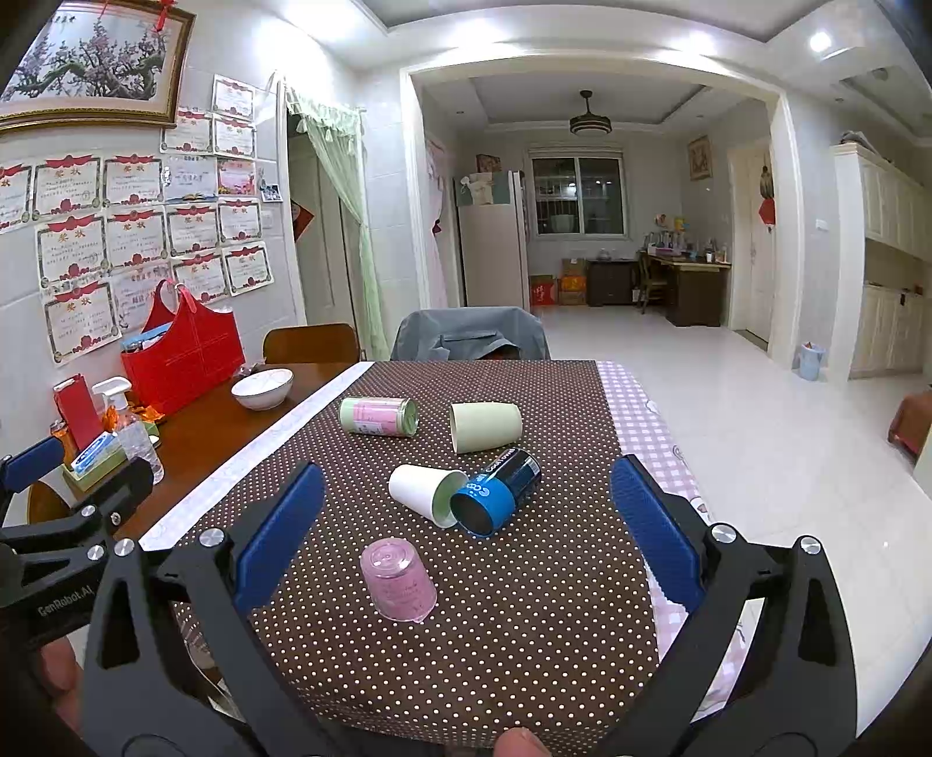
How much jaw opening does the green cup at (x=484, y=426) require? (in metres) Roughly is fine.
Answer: 0.07 metres.
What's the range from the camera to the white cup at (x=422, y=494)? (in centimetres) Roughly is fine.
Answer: 40 centimetres.
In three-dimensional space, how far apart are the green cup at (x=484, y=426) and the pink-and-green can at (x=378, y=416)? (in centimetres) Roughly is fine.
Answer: 19 centimetres.
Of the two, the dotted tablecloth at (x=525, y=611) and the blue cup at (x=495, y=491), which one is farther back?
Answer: The blue cup.
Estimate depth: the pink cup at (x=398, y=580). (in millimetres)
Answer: 267 millimetres.
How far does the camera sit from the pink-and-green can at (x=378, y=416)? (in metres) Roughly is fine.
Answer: 0.59 metres.
